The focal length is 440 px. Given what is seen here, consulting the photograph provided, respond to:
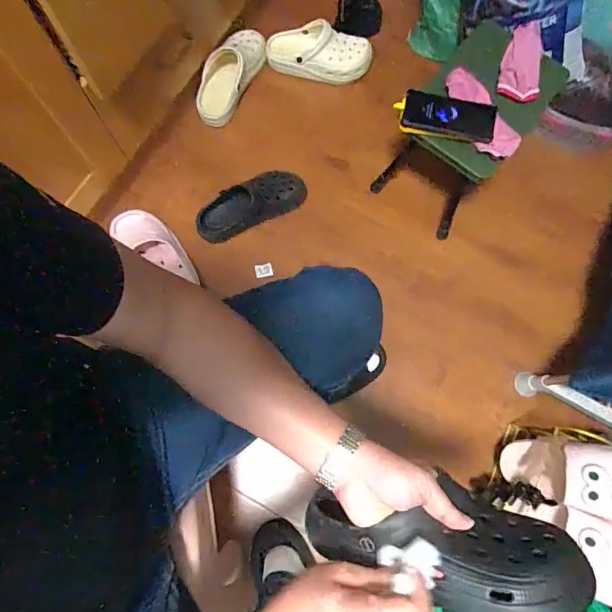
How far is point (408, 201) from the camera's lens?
1.038 metres

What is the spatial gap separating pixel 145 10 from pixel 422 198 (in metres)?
0.653

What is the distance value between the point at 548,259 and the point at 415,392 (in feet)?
1.402

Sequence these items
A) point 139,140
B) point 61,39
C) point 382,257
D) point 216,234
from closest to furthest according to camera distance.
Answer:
point 61,39
point 139,140
point 216,234
point 382,257

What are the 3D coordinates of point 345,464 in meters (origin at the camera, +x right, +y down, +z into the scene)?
(0.037, 0.151, 0.422)

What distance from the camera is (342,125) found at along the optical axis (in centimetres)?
115.8

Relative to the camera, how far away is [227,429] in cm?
54.1

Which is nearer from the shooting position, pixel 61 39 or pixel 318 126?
pixel 61 39

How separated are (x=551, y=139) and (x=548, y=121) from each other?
0.045 metres

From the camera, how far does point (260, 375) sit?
1.451 ft

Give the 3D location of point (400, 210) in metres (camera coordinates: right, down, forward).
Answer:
(0.224, -0.226, 1.057)

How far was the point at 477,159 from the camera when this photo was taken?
802 millimetres

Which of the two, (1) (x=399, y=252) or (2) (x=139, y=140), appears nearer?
(2) (x=139, y=140)

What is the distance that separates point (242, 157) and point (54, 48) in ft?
1.573

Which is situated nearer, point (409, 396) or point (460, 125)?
point (460, 125)

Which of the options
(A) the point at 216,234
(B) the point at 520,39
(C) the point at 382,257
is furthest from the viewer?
(C) the point at 382,257

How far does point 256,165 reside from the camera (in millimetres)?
1125

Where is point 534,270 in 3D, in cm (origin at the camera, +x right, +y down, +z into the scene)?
(52.1, -8.1, 101.7)

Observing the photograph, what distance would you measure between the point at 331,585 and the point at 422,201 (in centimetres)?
84.2

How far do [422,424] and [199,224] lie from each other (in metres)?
0.671

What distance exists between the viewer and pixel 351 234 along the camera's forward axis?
1.124m

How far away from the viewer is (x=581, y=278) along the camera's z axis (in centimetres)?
100.2

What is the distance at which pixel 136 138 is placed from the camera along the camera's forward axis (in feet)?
2.921
